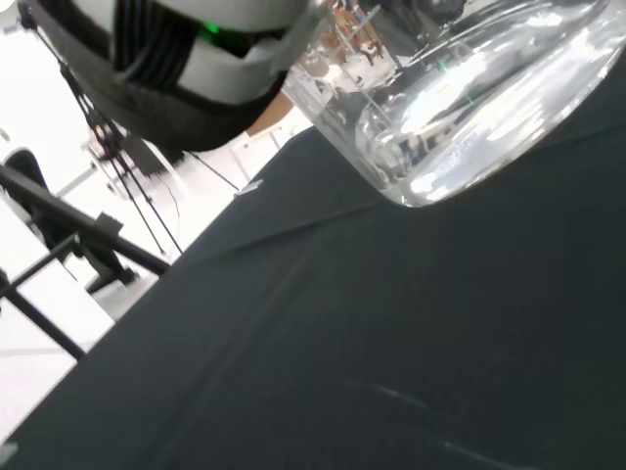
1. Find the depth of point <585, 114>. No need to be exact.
44 centimetres
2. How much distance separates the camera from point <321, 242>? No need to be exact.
51 centimetres
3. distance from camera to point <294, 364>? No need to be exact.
37 centimetres
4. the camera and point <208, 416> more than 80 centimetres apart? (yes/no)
No
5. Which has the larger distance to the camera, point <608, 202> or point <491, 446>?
Point <608, 202>
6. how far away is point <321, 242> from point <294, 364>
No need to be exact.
16 centimetres
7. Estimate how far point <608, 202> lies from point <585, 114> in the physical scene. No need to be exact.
13 centimetres
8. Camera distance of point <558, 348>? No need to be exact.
27 centimetres
